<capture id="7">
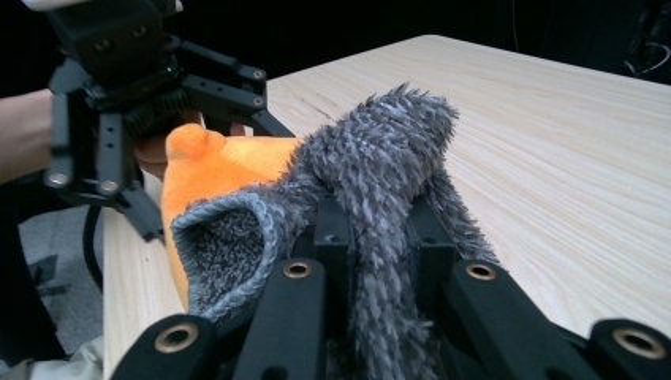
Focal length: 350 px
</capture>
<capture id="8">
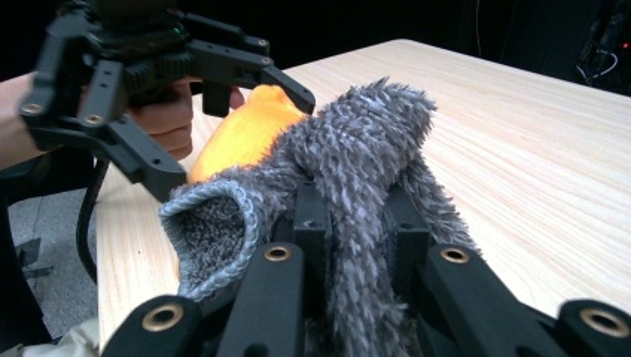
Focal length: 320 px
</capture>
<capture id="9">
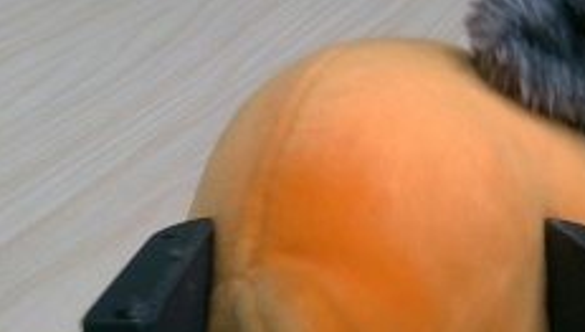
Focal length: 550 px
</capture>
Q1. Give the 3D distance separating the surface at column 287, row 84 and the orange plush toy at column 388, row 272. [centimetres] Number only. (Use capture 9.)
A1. 3.9

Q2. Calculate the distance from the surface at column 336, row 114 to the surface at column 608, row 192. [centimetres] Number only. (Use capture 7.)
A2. 28.9

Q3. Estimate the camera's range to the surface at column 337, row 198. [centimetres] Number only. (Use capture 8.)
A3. 7.8

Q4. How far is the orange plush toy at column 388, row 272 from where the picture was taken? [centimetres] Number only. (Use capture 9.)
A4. 8.1

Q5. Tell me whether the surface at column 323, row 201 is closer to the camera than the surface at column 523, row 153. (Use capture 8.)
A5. yes

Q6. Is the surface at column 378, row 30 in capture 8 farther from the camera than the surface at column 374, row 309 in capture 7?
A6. yes

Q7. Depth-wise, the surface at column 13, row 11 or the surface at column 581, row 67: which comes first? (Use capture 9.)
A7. surface at column 581, row 67

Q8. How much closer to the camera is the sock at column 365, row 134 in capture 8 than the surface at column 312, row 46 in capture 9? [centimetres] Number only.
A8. 24.5

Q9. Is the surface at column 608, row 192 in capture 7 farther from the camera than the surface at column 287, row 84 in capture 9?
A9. yes

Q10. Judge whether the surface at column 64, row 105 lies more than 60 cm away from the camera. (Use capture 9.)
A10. no

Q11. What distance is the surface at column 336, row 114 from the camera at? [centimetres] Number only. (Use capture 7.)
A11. 43.7

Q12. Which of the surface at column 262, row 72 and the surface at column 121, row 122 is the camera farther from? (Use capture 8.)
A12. surface at column 262, row 72

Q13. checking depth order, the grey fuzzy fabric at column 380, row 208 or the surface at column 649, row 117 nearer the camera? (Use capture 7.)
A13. grey fuzzy fabric at column 380, row 208

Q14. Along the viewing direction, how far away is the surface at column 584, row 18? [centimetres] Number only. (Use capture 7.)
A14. 129.4

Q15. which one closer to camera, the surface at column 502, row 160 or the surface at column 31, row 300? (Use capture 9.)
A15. surface at column 502, row 160

